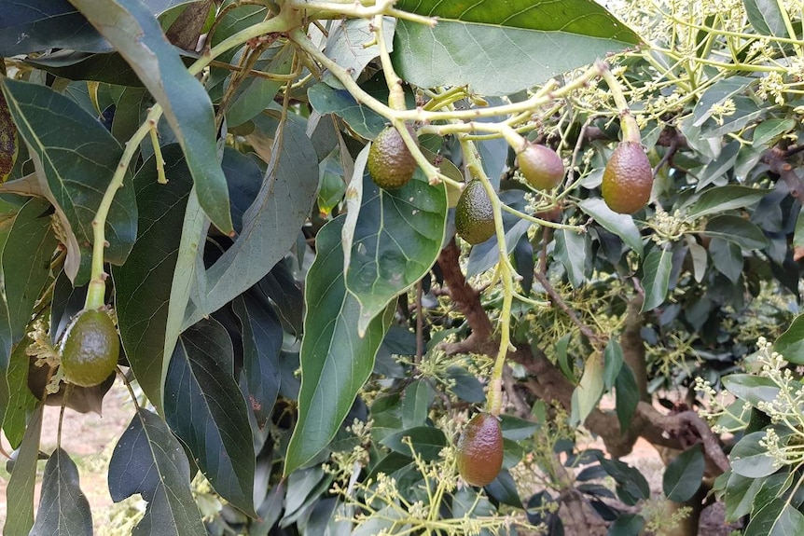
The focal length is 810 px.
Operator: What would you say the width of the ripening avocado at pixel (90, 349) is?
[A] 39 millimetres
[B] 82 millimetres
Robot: A
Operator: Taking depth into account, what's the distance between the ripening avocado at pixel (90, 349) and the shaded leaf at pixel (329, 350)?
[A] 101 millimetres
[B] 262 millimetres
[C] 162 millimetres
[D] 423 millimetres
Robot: C
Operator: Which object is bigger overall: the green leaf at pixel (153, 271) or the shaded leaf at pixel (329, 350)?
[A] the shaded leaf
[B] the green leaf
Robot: B
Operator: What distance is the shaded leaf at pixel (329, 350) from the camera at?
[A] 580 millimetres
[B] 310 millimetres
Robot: A
